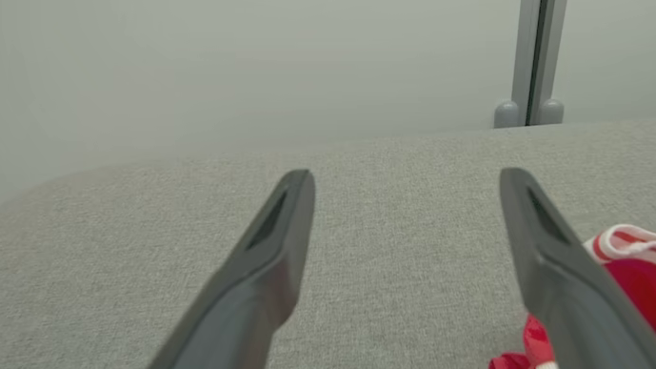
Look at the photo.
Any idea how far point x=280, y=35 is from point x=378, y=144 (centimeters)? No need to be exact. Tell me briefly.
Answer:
Point x=280, y=35 and point x=378, y=144 sit about 34 cm from each other.
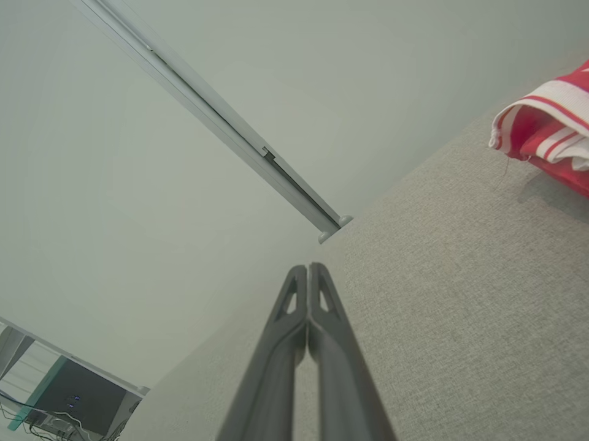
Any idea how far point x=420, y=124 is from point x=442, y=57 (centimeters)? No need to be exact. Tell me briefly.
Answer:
Point x=420, y=124 and point x=442, y=57 sit about 13 cm from each other.
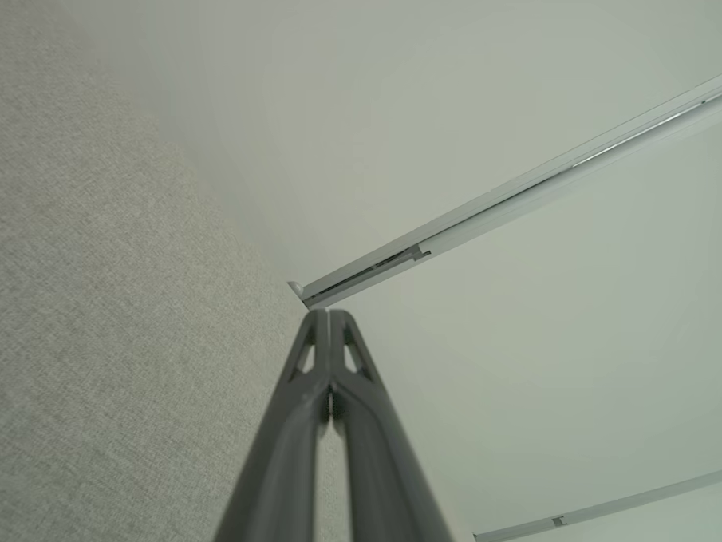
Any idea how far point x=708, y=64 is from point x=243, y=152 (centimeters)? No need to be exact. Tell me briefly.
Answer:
Point x=708, y=64 and point x=243, y=152 sit about 78 cm from each other.
